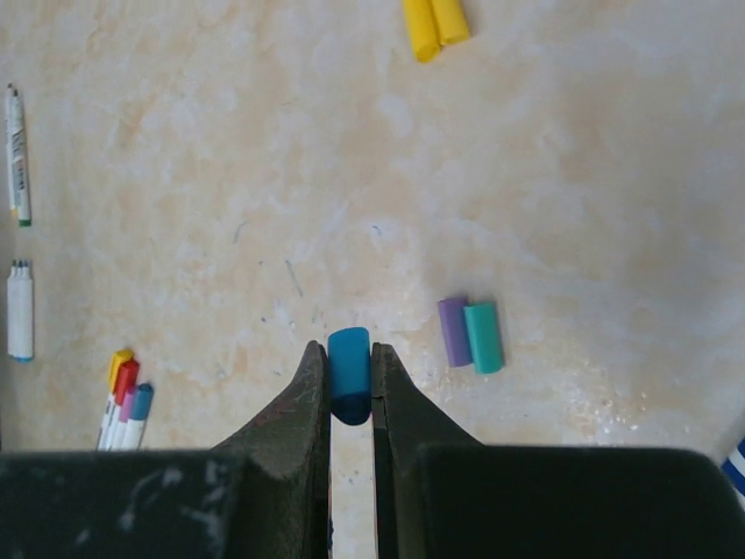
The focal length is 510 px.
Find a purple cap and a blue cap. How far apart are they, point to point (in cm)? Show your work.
Purple cap: pixel (452, 305), depth ~ 22.6 cm
Blue cap: pixel (143, 390), depth ~ 39.5 cm
Difference in the image plane ~ 22.9 cm
Depth difference = 39.5 - 22.6 = 16.9 cm
Distance = sqrt(difference in the image plane**2 + depth difference**2) = sqrt(22.9**2 + 16.9**2) = 28.5 cm
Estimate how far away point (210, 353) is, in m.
0.350
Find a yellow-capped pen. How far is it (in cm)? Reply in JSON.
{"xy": [420, 26], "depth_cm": 22.0}
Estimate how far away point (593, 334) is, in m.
0.199
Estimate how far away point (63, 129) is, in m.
0.452
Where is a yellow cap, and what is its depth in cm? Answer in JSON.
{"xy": [126, 354], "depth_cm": 41.0}
